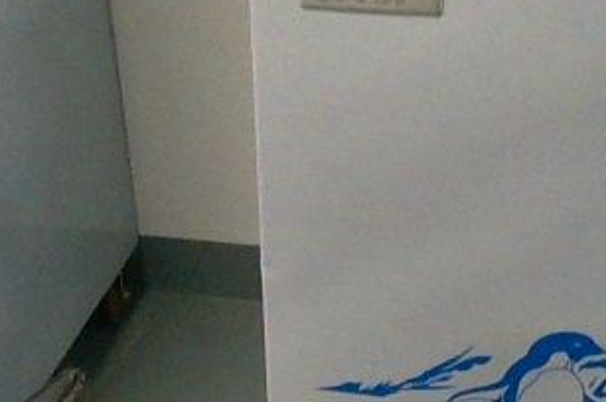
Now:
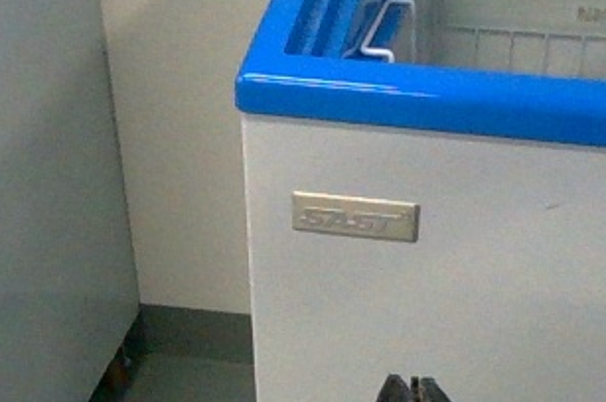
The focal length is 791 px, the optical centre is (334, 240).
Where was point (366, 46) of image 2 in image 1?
out of view
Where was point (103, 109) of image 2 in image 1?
[104, 45]
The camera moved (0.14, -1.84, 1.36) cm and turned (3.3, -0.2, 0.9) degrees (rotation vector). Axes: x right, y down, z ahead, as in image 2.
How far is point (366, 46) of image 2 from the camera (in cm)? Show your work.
In image 1: out of view, so can't triangulate
Depth ≈ 49.9 cm
